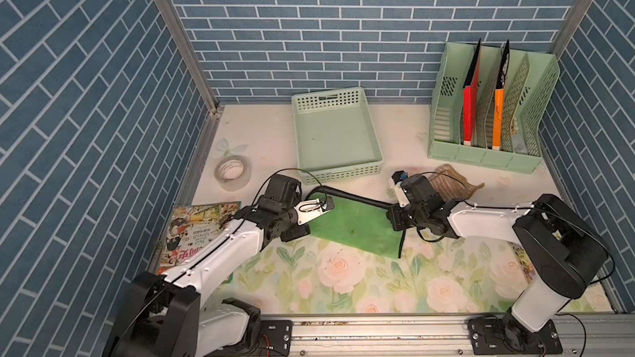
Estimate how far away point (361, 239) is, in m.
0.891
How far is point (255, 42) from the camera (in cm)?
106.6
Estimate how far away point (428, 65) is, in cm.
112.4
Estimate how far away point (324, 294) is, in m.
0.814
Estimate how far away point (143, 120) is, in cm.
86.0
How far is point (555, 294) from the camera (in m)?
0.498
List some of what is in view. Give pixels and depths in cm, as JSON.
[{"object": "aluminium front rail", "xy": [430, 355], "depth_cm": 73.5}, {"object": "orange folder", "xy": [500, 90], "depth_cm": 84.9}, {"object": "red folder", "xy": [469, 94], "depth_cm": 88.0}, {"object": "green file organizer", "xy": [495, 101], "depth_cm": 86.4}, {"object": "green plastic basket", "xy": [335, 139], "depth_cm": 112.7}, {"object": "roll of clear tape", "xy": [233, 173], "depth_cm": 103.0}]
